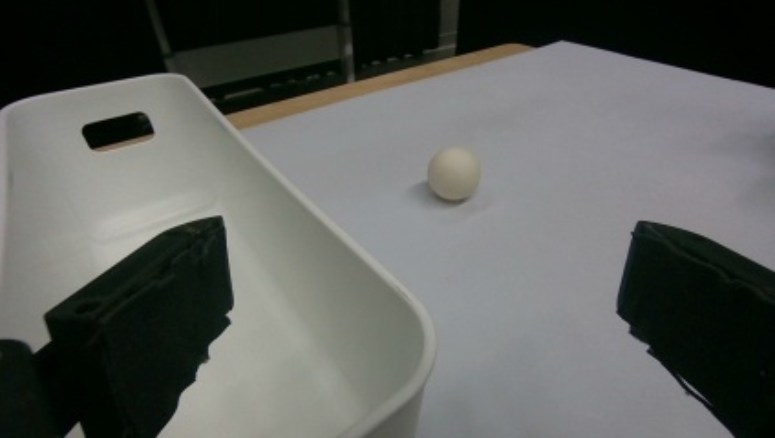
Input: Determine whether the ball is wider than 2.8 in. Write 1 for yes and 0 for no.
Output: 0
Input: distance from camera to the ball?
Output: It's 11.3 in away.
